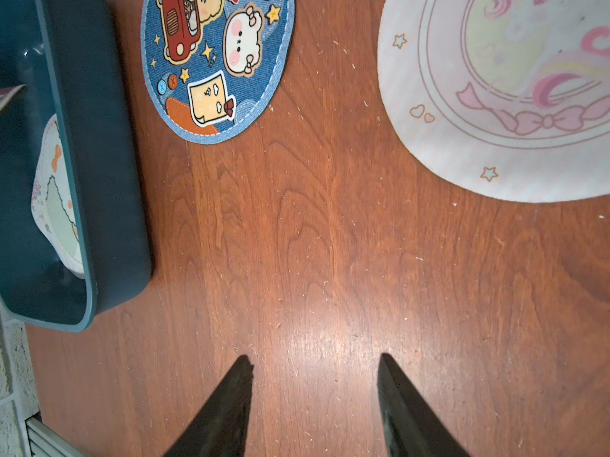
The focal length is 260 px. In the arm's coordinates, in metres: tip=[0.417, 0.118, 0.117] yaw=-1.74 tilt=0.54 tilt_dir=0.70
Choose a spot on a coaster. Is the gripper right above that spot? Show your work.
Coaster: at (212, 45)
Spot straight below the gripper: (377, 281)
Offset right in the image ≈ -0.147 m
Offset up in the image ≈ 0.178 m
Image right, in the arm's axes = (cos(yaw), sin(yaw)) = (cos(-1.74), sin(-1.74)) = (-0.168, -0.986)
Image up, in the arm's axes = (-sin(yaw), cos(yaw)) = (0.986, -0.168)
Move = offset right × image right + offset up × image up = -0.147 × (-0.168, -0.986) + 0.178 × (0.986, -0.168) = (0.200, 0.115) m
Goal = tip + move = (0.417, 0.118) + (0.200, 0.115) = (0.617, 0.233) m
Length of the move = √(0.200² + 0.115²) = 0.231 m
Lined up (within 0.02 m)? 0.231 ≥ 0.02, so no
